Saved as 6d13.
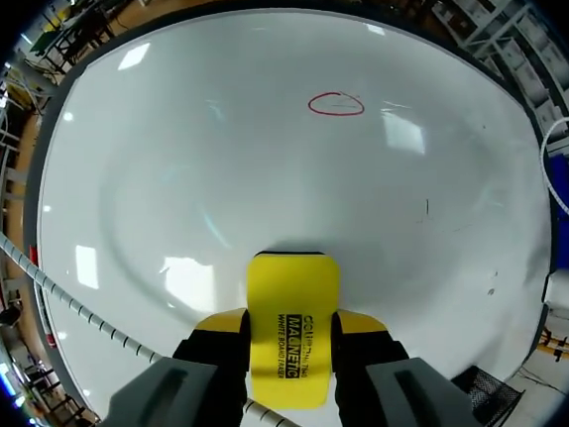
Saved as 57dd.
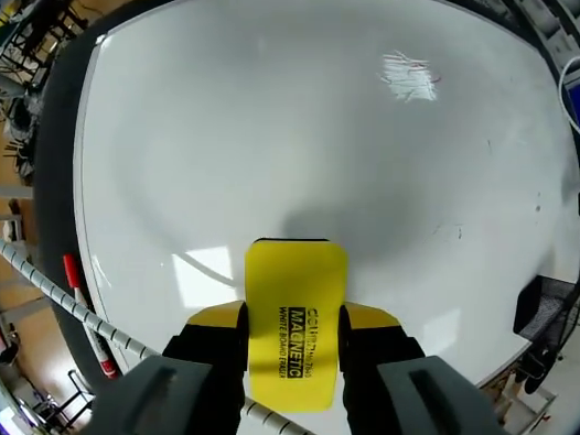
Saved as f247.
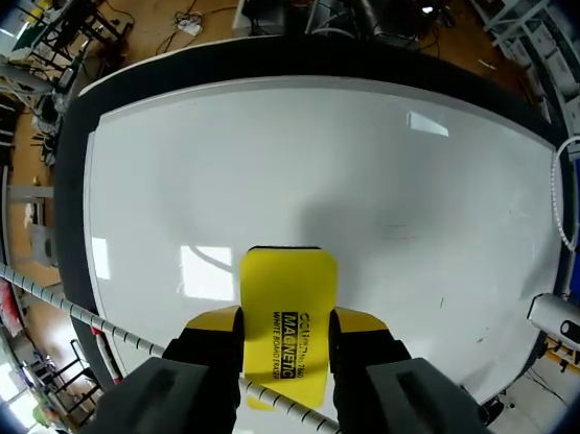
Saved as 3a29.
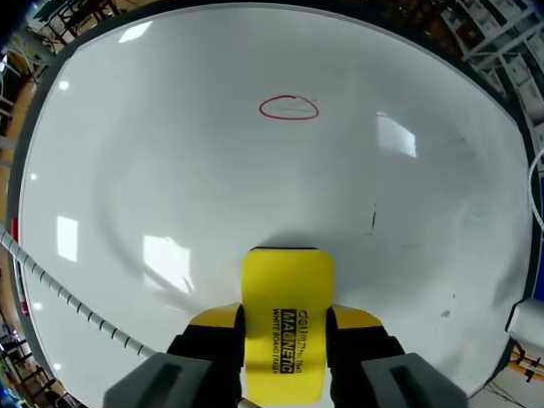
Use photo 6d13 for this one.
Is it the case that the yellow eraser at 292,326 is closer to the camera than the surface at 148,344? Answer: yes
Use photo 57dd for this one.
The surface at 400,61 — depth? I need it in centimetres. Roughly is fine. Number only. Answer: 17
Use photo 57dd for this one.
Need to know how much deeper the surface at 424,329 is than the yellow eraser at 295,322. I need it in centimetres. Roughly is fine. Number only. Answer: 8
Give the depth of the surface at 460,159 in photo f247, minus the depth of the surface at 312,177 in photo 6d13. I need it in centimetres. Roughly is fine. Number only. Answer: 5
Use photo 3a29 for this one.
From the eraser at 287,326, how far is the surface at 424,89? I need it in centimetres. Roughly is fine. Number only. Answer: 26
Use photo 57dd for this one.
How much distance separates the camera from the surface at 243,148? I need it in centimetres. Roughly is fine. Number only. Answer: 17
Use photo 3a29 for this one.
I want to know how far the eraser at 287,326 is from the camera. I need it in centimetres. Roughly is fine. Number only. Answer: 9
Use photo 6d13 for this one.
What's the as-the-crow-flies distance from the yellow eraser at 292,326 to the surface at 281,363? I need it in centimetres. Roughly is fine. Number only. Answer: 2
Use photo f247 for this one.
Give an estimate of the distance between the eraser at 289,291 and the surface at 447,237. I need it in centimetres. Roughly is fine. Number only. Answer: 19
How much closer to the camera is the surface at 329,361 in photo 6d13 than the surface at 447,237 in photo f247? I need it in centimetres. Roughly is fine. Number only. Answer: 10
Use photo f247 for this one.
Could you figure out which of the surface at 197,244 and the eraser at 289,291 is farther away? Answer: surface at 197,244
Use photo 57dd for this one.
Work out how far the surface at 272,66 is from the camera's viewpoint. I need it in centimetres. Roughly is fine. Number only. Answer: 17
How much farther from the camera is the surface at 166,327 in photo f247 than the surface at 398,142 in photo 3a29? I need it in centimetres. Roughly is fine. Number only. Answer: 5
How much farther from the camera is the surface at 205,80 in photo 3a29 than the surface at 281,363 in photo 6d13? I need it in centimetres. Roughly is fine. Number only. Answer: 6
